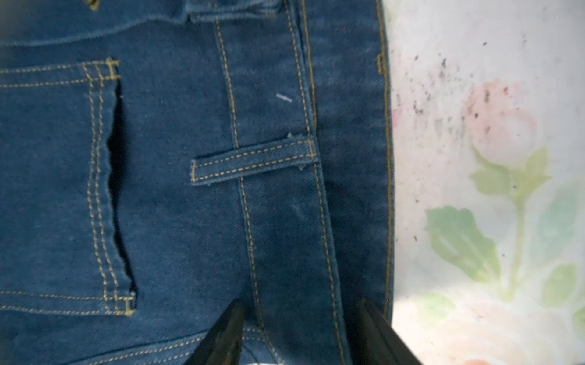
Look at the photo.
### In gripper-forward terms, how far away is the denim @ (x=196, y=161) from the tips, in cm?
3.1 cm

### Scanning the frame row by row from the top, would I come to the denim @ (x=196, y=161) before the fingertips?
Yes

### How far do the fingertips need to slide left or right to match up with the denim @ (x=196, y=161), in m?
Left 0.049 m

